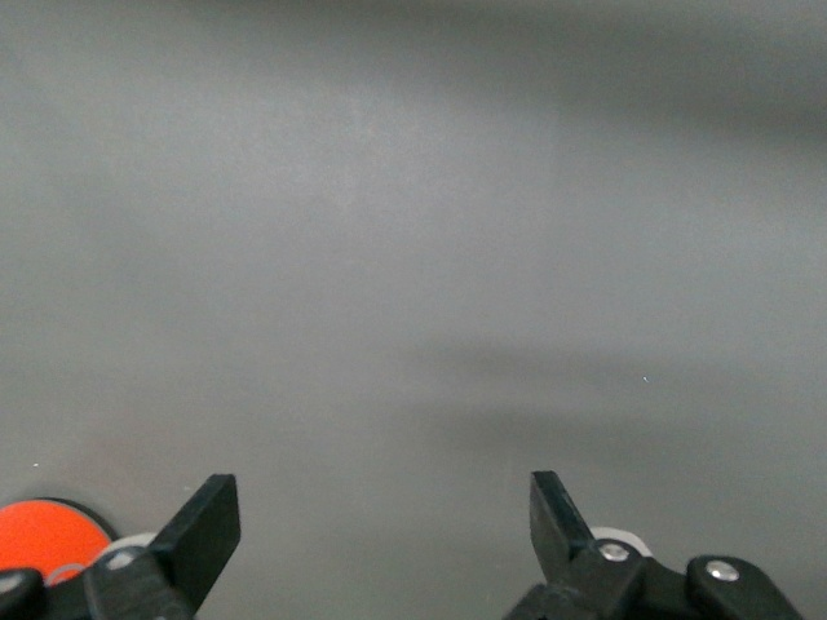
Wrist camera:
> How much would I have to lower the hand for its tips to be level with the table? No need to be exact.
roughly 39 cm
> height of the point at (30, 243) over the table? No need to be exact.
roughly 0 cm
